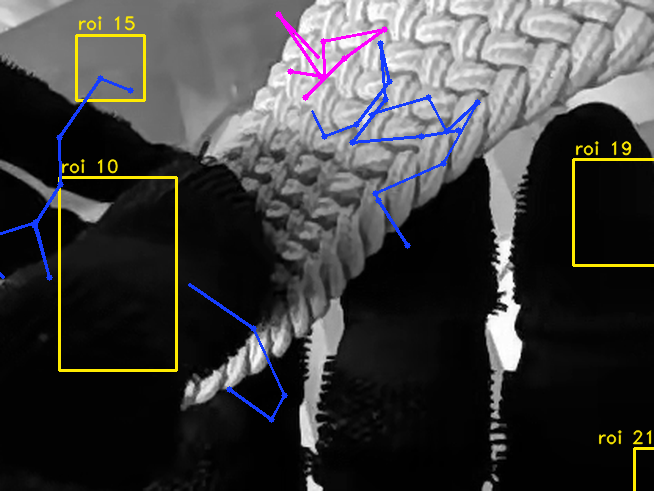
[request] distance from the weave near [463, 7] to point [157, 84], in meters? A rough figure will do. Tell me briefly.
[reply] I get 0.51 meters.
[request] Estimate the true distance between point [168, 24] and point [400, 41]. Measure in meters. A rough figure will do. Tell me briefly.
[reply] Around 0.54 meters.
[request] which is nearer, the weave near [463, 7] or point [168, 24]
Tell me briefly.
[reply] The weave near [463, 7] sits closer.
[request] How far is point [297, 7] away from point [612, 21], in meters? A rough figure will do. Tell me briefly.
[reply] Around 0.51 meters.
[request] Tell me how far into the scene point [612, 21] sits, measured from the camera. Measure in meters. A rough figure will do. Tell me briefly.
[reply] It's roughly 0.09 meters from the lens.
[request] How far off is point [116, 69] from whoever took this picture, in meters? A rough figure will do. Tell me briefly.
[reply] Point [116, 69] sits about 0.59 meters away.
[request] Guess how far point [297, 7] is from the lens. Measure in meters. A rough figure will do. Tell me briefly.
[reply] The depth is 0.58 meters.
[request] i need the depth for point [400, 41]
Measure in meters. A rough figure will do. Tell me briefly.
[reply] The camera is 0.09 meters from point [400, 41].
